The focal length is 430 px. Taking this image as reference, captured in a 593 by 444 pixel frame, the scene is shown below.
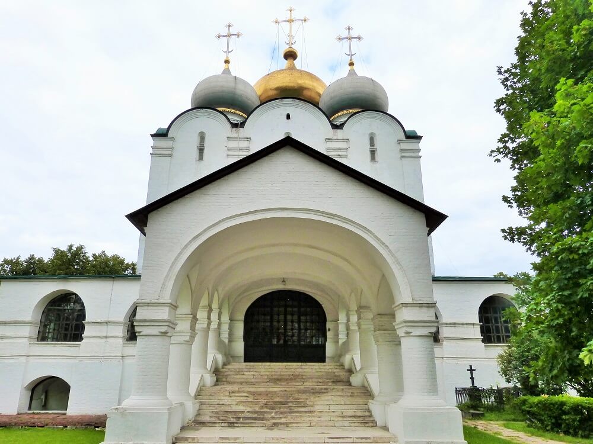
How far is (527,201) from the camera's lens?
28.3 ft

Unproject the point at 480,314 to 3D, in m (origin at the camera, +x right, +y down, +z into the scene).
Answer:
(6.93, 3.50, 16.05)

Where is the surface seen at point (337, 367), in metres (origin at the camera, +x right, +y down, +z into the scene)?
(1.36, 4.88, 14.20)

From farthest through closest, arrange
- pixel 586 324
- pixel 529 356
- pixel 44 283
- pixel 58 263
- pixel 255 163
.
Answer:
1. pixel 58 263
2. pixel 44 283
3. pixel 529 356
4. pixel 255 163
5. pixel 586 324

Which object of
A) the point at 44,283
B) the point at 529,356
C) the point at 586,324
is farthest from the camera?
the point at 44,283

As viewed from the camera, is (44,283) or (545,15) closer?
(545,15)

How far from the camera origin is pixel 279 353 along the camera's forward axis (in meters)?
16.4

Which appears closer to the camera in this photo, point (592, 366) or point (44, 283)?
point (592, 366)

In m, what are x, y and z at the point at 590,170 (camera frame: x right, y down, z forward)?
(4.36, -0.76, 6.30)

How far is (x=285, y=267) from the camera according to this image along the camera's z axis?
1390cm

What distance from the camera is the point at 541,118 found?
20.4 ft

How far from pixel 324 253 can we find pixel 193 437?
518 centimetres

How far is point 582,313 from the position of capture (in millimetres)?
5781

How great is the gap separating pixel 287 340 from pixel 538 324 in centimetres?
1153

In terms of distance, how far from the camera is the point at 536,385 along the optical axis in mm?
12898

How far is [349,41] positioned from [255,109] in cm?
899

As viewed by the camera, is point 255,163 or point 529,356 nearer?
point 255,163

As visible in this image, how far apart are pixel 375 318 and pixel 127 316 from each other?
9.42 m

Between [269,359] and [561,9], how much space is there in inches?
550

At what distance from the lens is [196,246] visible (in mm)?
8711

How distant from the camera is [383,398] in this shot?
384 inches

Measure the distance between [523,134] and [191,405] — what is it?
28.9 ft

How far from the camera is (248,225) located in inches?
367
